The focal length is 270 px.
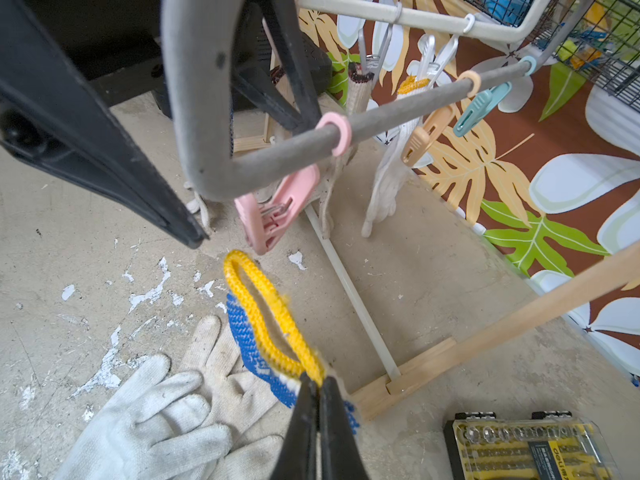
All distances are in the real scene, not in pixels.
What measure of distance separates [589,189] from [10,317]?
755 millimetres

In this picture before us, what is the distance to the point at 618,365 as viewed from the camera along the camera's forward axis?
1.513 feet

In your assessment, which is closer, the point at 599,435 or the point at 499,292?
the point at 599,435

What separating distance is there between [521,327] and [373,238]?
293mm

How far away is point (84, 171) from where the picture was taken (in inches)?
3.87

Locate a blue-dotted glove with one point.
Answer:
(243, 332)

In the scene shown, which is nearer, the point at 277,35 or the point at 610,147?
the point at 277,35

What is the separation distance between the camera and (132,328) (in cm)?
30.4

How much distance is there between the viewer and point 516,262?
1.724 feet

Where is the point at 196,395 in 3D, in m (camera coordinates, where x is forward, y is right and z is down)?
(0.269, -0.124, 0.146)

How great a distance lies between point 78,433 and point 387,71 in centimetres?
69.4

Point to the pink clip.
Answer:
(279, 208)

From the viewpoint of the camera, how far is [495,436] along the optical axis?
0.303 metres

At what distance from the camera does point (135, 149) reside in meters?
0.080

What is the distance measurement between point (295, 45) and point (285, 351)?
122mm

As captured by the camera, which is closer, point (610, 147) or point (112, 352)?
point (112, 352)

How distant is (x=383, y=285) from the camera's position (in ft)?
1.349

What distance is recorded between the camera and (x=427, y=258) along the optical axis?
45.9 cm

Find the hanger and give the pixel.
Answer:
(391, 120)

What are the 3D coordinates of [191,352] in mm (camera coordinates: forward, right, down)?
(302, -146, 118)
